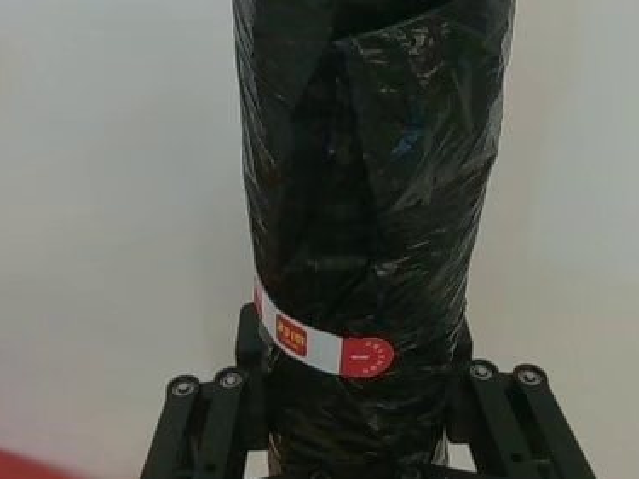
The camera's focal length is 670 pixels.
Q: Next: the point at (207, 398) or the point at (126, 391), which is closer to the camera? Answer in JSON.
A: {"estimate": "point at (207, 398)"}
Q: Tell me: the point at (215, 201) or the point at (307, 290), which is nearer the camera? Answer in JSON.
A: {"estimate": "point at (307, 290)"}
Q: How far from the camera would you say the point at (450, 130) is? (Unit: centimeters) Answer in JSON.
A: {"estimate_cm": 10.2}
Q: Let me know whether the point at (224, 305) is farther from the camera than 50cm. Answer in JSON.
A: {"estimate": false}
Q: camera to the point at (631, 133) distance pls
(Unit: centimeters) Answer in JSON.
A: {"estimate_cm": 19.2}
